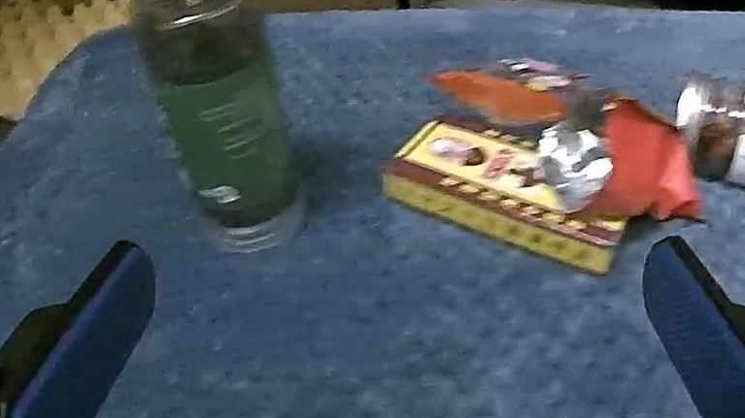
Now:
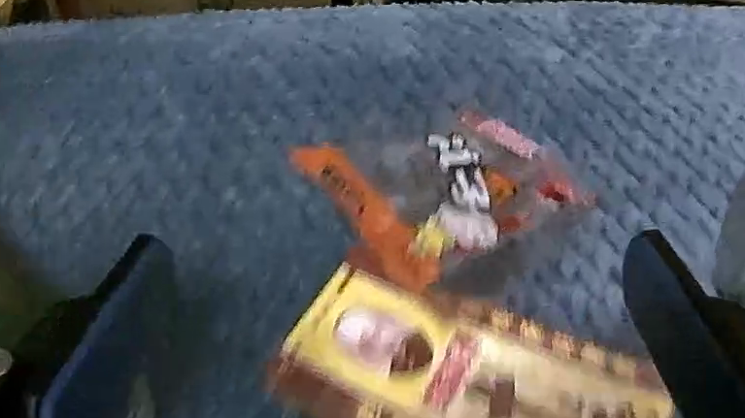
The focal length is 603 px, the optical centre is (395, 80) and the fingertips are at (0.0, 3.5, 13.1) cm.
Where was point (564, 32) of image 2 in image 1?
[568, 22]
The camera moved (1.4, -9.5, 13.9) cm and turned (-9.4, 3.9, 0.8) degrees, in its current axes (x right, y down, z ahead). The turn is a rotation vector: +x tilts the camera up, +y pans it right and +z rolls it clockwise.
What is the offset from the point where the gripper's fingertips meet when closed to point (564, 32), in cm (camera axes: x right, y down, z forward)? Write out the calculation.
Same point in image 1: (568, 22)
Lens distortion: small
With the camera's turn undone = (568, 22) rotated by (9.4, -3.9, -0.8) degrees = (527, -81)
Shift in y = -81 - 32 = -113 px
Pixels from centre = -81 - 80 = -161 px
Depth = (focal length × move down - pixels from centre × move ahead) / shift = (603 × (-9.5) - (-161) × 13.9) / (-113) = (-5728.5 - (-2237.9)) / (-113) = -3490.6 / (-113) = 30.9 cm
Right of the camera ≈ 8.9 cm
Down from the camera ≈ -2.5 cm
Offset = (right, down, depth) - fingertips = (8.9, -2.5, 30.9) - (0.0, 3.5, 13.1) = (8.9, -6.0, 17.8) cm
Would the fingertips close on that exact spot? no
